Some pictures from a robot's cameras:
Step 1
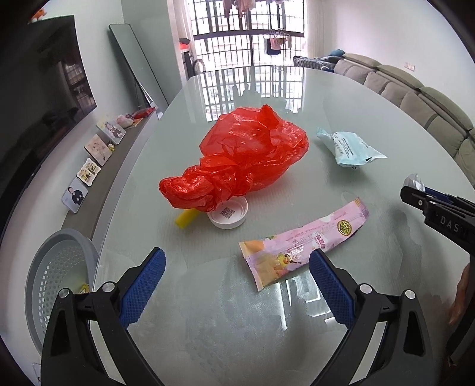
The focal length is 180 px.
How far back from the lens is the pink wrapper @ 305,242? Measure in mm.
135 millimetres or so.

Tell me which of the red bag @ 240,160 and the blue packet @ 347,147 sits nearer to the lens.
Going with the red bag.

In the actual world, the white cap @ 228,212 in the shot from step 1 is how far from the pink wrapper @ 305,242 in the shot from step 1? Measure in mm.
Straight line: 77 millimetres.

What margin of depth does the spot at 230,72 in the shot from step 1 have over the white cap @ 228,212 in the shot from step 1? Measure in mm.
I'd say 539 millimetres.

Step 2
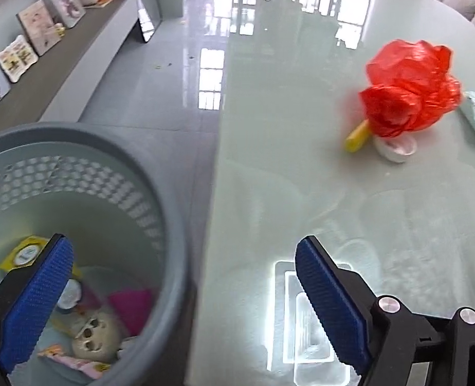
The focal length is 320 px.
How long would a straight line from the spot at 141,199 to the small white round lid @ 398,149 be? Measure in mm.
About 228 millimetres, straight-line.

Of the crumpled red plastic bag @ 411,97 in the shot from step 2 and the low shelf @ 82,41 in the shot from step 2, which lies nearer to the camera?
That's the crumpled red plastic bag.

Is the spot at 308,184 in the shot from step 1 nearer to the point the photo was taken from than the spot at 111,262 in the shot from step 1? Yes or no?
No.

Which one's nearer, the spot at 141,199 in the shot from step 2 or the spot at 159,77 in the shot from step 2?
The spot at 141,199 in the shot from step 2 is nearer the lens.

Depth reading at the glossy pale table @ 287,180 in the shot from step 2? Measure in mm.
It's 225 millimetres away.

